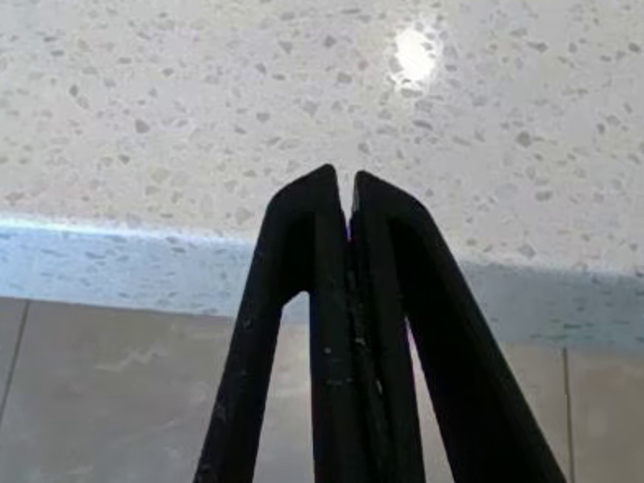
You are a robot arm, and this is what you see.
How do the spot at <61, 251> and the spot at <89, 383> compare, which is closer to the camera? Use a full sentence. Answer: In the comparison between the spot at <61, 251> and the spot at <89, 383>, the closer to the camera is the spot at <61, 251>.
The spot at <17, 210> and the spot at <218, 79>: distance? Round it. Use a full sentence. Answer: The straight-line distance between the spot at <17, 210> and the spot at <218, 79> is 7 cm.
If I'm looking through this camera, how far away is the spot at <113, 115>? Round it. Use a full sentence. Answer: From where the picture was taken, the spot at <113, 115> is about 28 cm away.
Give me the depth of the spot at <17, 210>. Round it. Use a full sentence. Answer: Looking through the camera, the spot at <17, 210> is about 26 cm away.
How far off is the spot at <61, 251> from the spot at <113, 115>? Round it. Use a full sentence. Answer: The spot at <113, 115> and the spot at <61, 251> are 4 cm apart.
